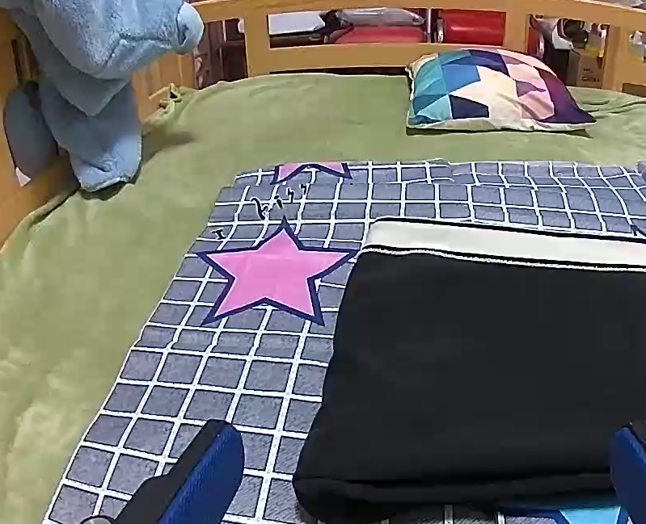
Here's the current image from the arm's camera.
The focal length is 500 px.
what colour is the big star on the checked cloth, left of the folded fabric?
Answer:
pink with a dark blue outline
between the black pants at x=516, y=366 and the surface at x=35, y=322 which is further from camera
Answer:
surface at x=35, y=322
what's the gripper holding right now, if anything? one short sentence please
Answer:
it isn't holding anything.
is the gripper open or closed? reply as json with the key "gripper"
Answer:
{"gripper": "open"}
